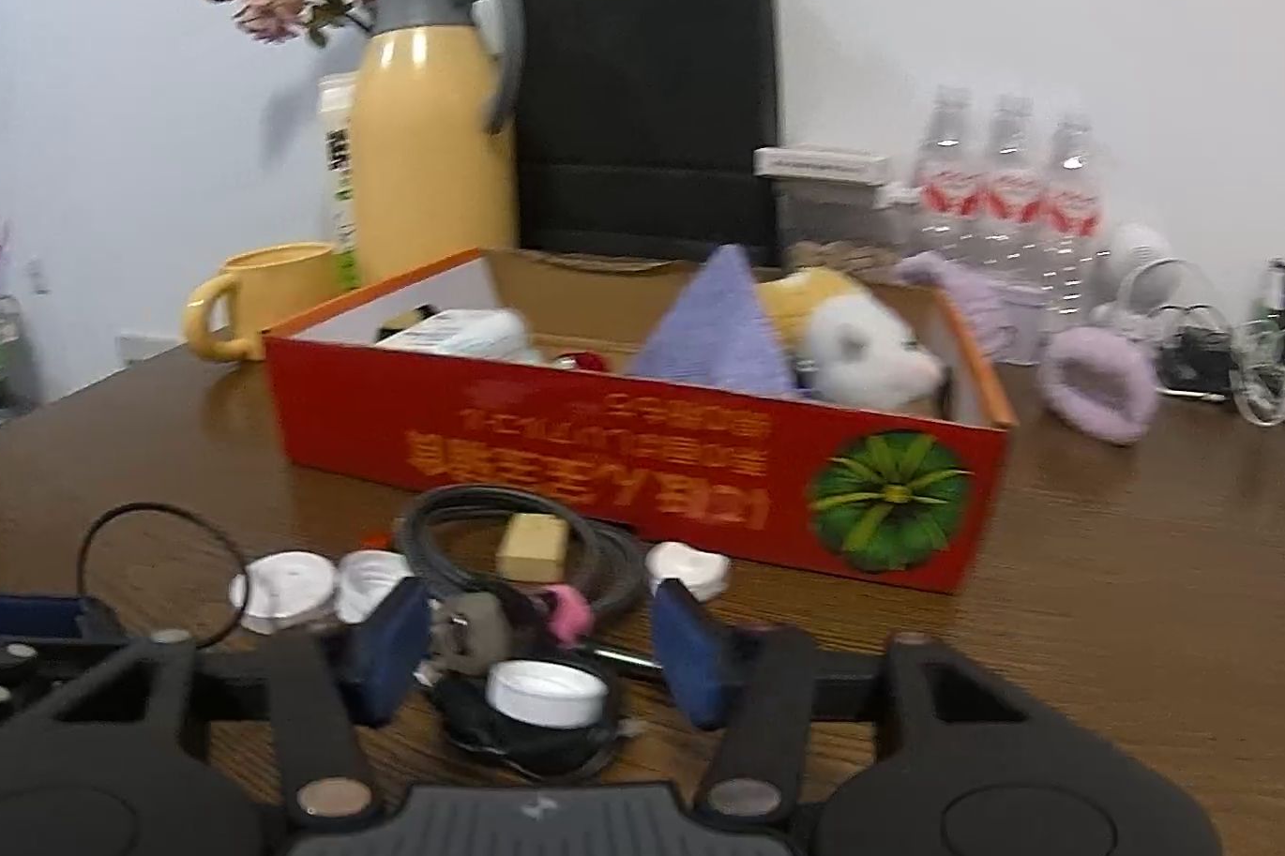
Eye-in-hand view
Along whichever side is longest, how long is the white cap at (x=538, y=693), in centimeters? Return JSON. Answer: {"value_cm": 3}
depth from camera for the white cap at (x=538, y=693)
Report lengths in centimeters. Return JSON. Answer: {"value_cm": 17}
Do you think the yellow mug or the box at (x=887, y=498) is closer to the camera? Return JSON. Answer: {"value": "box"}
